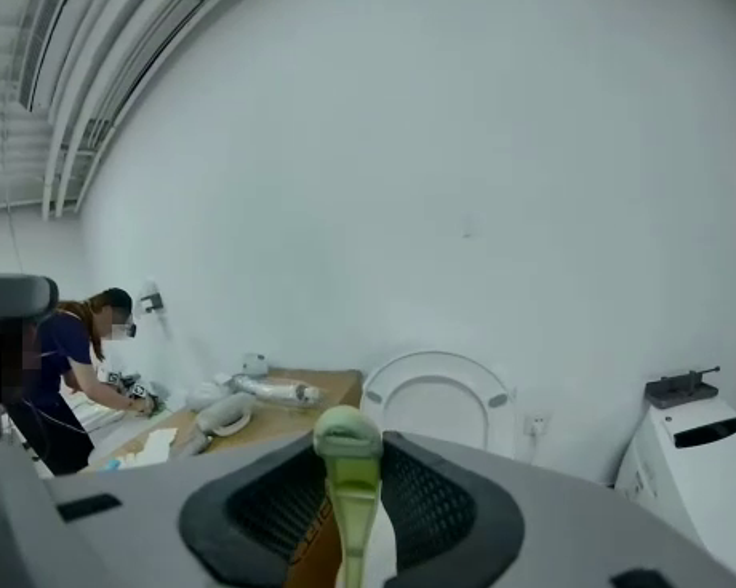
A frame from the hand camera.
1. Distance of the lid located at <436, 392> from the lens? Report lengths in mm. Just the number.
494
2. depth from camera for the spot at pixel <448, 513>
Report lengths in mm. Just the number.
57
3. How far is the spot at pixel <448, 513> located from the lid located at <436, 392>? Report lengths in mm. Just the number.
478
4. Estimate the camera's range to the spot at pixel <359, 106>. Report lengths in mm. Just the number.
653
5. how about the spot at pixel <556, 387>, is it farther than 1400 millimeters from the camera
no
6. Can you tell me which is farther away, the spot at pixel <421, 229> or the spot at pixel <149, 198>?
spot at pixel <149, 198>
